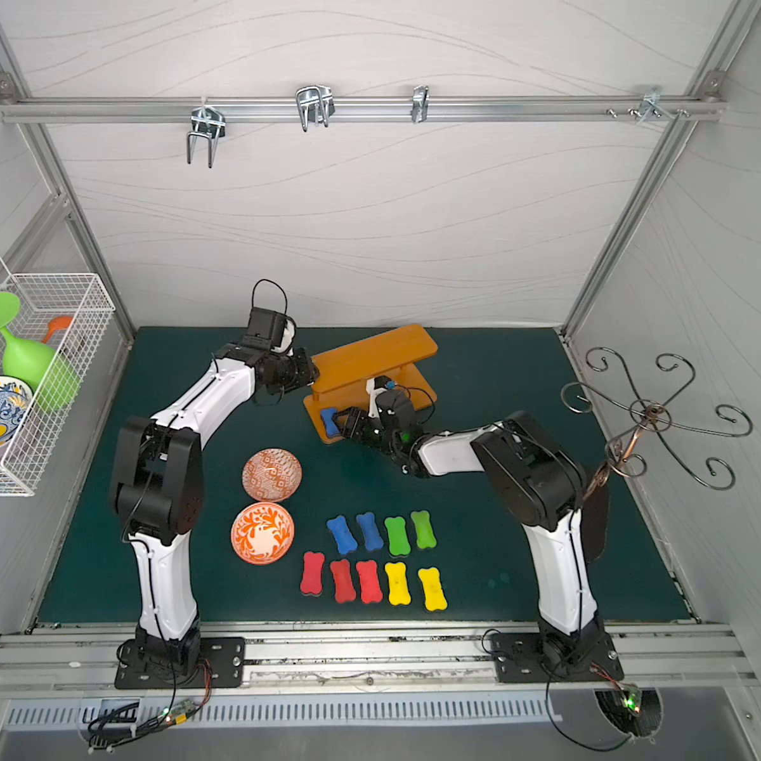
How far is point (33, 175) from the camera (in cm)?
89.3
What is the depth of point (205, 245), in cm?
105.8
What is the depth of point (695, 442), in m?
0.663
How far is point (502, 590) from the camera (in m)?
0.841
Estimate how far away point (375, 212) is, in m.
1.009
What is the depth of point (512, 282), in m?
1.172
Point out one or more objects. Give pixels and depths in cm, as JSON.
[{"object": "pink eraser", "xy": [312, 582], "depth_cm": 82.2}, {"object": "small metal hook", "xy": [418, 110], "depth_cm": 79.2}, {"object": "aluminium crossbar rail", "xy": [305, 106], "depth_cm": 78.0}, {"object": "white vent strip", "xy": [489, 706], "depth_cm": 72.0}, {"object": "aluminium base rail", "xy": [59, 663], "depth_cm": 77.0}, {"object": "metal scroll hook stand", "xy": [578, 397], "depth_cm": 69.0}]
